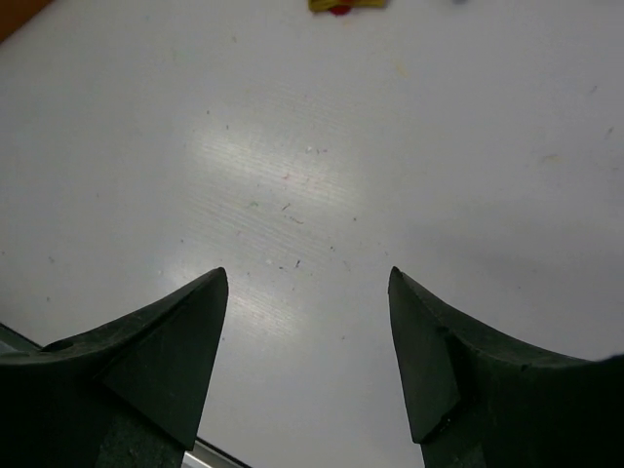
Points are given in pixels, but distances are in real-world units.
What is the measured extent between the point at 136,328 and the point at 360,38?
333 mm

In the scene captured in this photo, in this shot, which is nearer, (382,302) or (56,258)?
(382,302)

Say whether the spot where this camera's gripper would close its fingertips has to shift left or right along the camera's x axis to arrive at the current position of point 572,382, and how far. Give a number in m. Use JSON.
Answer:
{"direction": "right", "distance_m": 0.034}

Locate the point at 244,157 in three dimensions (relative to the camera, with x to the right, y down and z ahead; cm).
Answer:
(-7.1, -7.0, 35.9)

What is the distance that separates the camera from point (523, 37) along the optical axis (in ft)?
1.038

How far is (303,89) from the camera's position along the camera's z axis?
1.155ft

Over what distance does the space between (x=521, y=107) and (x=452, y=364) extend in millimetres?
303

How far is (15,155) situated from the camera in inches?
16.28

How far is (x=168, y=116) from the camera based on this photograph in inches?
14.91

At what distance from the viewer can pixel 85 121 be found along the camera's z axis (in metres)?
0.398

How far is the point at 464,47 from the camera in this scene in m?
0.325

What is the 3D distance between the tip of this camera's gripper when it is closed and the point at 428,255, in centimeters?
19.4

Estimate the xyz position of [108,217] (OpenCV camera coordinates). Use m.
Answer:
(-0.213, -0.014, 0.383)

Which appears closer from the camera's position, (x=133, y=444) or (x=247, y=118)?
(x=133, y=444)

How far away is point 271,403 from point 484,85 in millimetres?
328

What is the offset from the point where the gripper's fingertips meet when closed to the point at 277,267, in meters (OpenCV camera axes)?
(-0.033, 0.013, 0.194)

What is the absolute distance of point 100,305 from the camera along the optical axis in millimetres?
377

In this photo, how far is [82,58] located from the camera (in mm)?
406

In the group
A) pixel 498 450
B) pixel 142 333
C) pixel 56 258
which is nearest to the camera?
pixel 498 450

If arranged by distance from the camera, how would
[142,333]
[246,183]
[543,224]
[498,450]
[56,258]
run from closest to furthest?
[498,450] < [142,333] < [543,224] < [246,183] < [56,258]

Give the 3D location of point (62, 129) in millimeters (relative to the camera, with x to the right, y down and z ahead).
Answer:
(-273, -109, 404)

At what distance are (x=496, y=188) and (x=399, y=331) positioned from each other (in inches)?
8.95

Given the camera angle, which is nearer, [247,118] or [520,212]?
[520,212]

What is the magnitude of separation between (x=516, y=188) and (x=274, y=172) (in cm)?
20.6

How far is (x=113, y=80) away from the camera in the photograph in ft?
1.297

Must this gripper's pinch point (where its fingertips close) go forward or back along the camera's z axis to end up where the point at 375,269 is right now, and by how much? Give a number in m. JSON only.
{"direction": "forward", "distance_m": 0.177}

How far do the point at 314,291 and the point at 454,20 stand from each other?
0.264m
